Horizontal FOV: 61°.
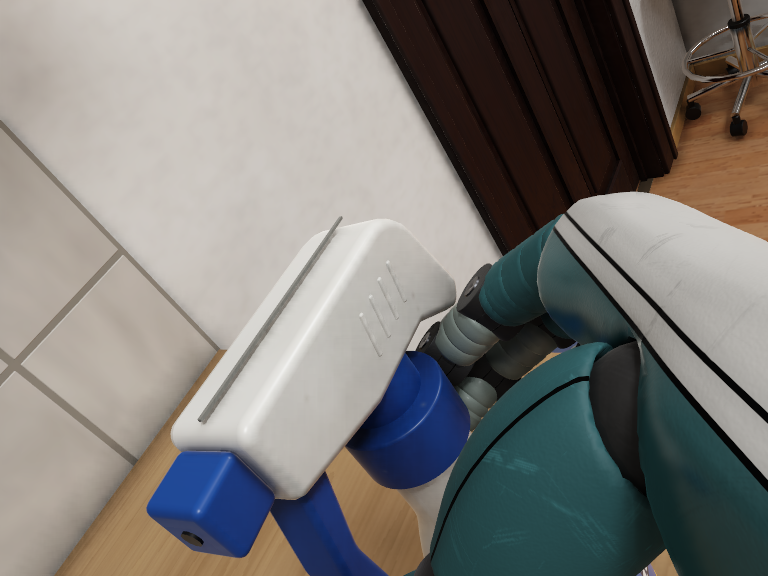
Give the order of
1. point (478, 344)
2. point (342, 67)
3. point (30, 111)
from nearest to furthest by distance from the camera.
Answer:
point (478, 344)
point (30, 111)
point (342, 67)

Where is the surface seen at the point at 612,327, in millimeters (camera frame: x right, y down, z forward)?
(33, 6, 96)

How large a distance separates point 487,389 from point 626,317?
112mm

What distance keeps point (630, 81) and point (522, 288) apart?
192.6 centimetres

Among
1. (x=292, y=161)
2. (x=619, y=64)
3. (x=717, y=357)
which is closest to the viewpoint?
(x=717, y=357)

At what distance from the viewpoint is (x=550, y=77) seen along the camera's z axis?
1.635 meters

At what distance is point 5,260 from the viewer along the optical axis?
58.1cm

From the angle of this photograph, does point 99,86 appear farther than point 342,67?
No

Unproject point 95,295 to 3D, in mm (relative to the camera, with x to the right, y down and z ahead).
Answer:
(-281, 7, 641)

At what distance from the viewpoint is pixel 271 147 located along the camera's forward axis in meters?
0.832

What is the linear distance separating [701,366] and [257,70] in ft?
2.702

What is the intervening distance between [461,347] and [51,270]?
1.775 ft

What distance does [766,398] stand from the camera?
0.063 meters

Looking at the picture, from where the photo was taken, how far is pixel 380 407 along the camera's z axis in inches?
6.37

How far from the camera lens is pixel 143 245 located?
0.690 metres

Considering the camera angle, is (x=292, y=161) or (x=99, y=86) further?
(x=292, y=161)

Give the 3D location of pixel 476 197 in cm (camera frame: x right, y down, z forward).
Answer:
(16.5, -16.1, 117.3)

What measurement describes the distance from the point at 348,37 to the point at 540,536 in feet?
3.138

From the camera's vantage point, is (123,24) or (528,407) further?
(123,24)

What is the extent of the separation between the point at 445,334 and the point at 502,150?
1305 mm

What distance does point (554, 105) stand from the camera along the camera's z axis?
1630 mm

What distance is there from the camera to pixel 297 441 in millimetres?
129

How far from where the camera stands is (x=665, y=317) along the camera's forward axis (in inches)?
3.23
